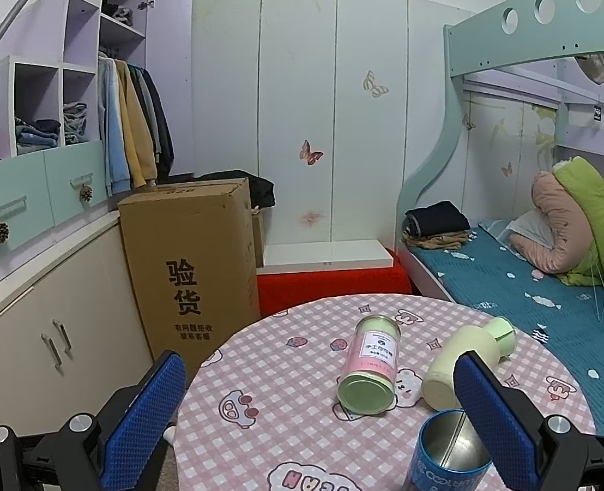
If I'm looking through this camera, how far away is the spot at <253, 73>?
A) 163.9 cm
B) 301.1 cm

A

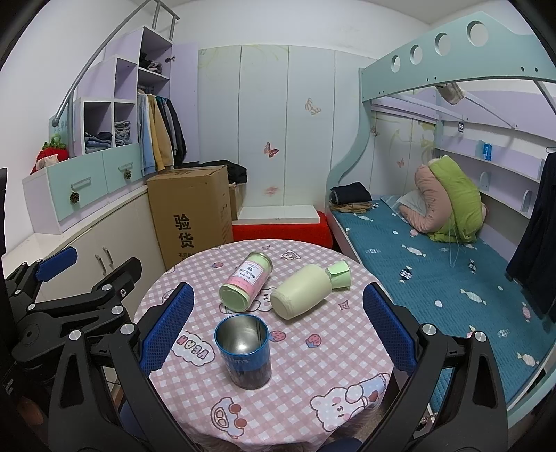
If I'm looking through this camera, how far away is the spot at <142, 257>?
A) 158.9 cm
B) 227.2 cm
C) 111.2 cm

C

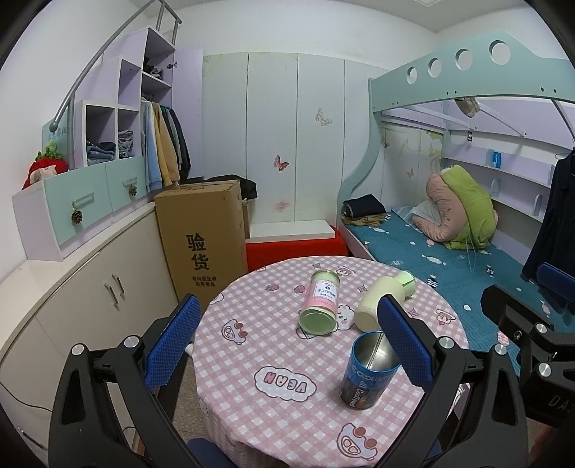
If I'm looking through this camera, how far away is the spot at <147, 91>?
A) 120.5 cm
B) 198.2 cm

A

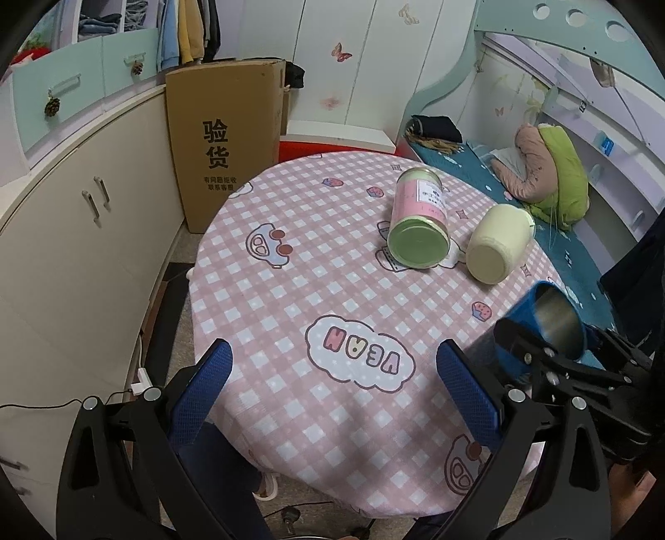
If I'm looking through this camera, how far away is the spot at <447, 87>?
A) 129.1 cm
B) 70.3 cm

A

